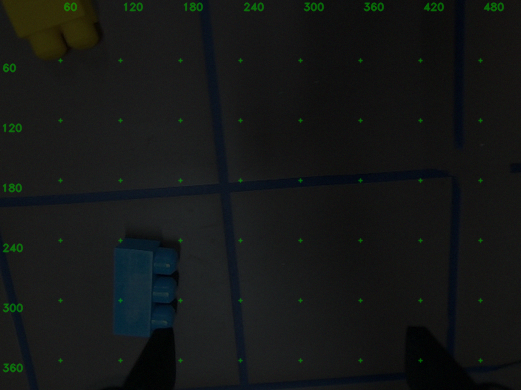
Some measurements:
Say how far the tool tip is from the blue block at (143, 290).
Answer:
9.8 inches.
